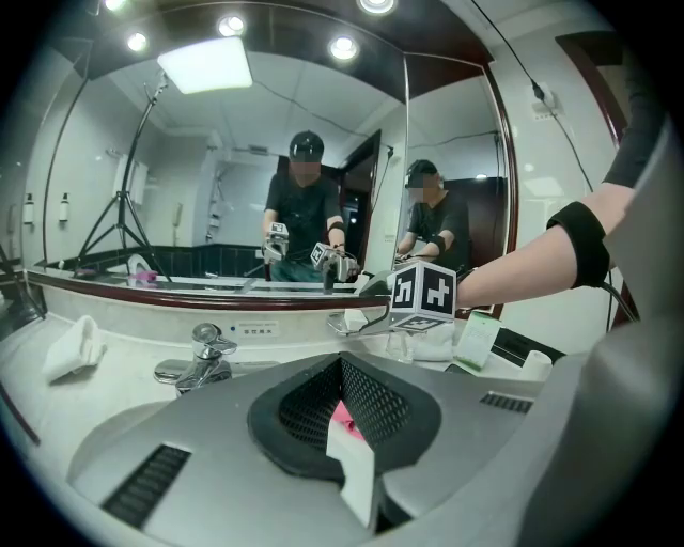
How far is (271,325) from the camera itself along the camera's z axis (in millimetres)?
354

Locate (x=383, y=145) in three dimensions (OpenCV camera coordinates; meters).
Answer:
(0.317, -0.885, 0.955)

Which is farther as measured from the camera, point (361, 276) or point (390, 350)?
point (361, 276)

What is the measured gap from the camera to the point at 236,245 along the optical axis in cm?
203.1

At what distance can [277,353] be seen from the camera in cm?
34.6

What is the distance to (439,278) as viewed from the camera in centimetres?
18.1

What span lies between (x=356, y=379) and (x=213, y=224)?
2.439 m

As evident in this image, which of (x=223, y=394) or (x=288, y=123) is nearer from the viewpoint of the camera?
(x=223, y=394)

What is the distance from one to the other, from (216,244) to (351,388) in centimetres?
253.3

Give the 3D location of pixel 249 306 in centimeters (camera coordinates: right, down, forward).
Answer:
(-19.6, 7.9, 32.5)

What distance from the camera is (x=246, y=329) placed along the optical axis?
0.332m

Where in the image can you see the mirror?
(214, 159)

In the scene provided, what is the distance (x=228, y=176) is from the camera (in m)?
1.708

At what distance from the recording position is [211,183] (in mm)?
1466

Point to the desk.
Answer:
(135, 346)

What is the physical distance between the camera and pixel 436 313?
0.171 meters

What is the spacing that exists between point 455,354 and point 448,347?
39 mm

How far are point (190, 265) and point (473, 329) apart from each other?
7.098ft

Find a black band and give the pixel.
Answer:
(579, 240)

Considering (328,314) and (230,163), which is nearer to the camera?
(328,314)
